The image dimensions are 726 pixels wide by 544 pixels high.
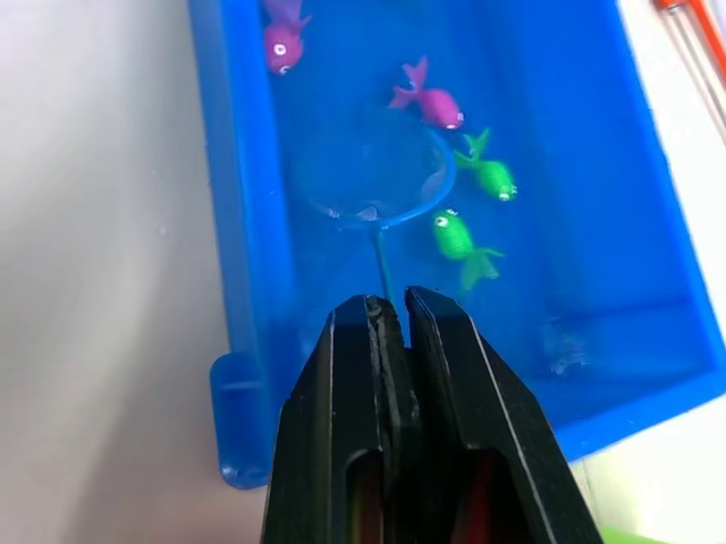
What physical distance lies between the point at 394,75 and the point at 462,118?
0.040 m

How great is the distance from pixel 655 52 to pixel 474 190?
30.7 centimetres

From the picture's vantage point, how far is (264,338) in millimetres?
98

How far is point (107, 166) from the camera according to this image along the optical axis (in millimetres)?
161

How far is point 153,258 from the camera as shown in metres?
0.162

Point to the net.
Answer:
[380,170]

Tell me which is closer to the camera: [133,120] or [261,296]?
[261,296]

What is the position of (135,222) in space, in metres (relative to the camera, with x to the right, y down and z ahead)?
(-0.083, -0.017, 0.161)

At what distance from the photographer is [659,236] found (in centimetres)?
19.2

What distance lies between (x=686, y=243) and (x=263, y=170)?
0.588 ft

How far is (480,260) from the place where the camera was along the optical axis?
207 millimetres

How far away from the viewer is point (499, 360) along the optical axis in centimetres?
6.7

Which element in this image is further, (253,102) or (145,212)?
(145,212)

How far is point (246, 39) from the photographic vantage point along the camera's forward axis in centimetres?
11.7

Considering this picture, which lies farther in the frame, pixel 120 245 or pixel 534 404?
pixel 120 245

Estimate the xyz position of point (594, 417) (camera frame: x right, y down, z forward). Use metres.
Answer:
(0.074, 0.048, 0.142)

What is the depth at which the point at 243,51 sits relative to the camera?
4.53 inches

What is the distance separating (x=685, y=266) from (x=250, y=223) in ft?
0.595
